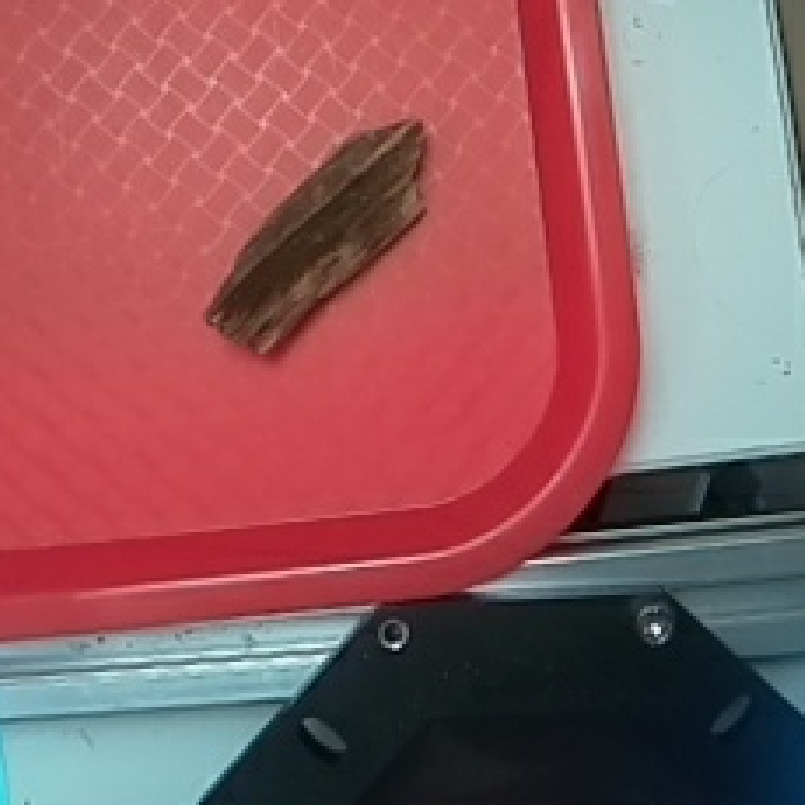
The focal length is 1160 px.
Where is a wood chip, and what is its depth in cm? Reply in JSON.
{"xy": [316, 232], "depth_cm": 29.0}
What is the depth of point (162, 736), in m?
0.282
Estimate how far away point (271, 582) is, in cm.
27.4
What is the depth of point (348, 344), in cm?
29.3
